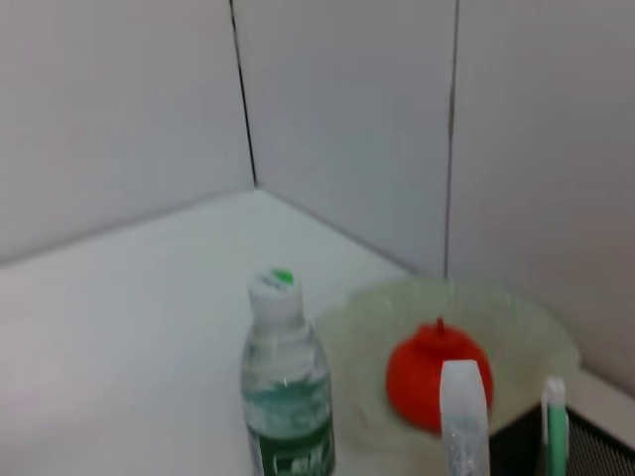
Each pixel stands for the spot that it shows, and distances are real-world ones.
The Euclidean distance from pixel (172,354) to pixel (327,262) measures 22.6 centimetres.
The direct distance between pixel (53,127) and pixel (33,61) works out to 8.1 centimetres.
Going straight from pixel (69,268) to pixel (192,345) covers 25.4 centimetres.
Measured from the camera, pixel (327,262) is 73.6 centimetres away.
Out of pixel (192,345) and pixel (33,61), the one further from the camera is pixel (33,61).
Between pixel (153,151) and pixel (172,354), the one lying at greater depth is pixel (153,151).
The picture puts pixel (69,268) at a depth of 76.0 centimetres.
From the lens, pixel (53,127) is about 76.0 centimetres away.
